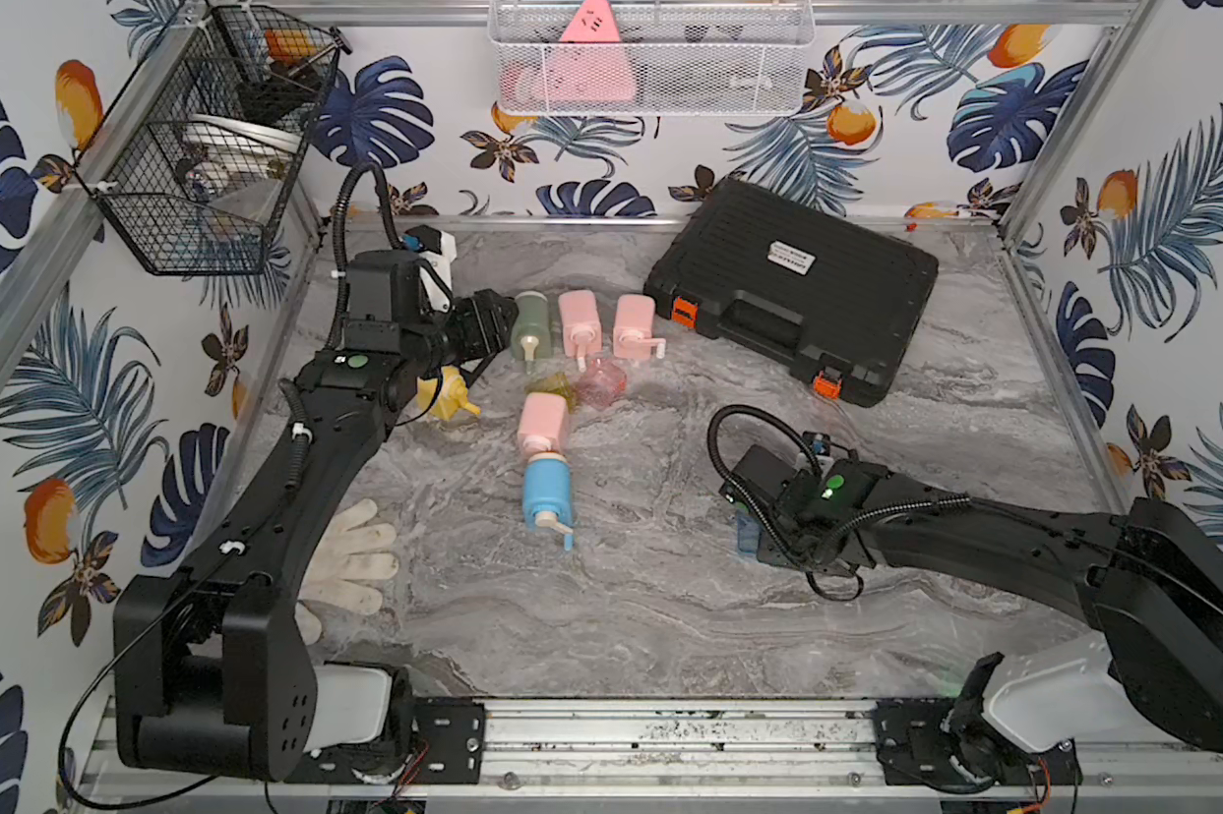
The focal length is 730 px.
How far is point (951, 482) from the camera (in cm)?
95.0
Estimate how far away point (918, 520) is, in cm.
56.2
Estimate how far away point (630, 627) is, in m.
0.840
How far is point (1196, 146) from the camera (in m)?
0.868
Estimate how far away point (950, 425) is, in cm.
100.5
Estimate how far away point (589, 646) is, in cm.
82.8
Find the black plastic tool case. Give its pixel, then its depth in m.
(862, 302), 1.049 m
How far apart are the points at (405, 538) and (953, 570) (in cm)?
63.0
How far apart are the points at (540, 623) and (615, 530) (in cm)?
13.9
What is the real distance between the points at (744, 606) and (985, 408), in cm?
45.2
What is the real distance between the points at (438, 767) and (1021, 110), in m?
1.154
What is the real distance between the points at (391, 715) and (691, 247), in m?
0.715
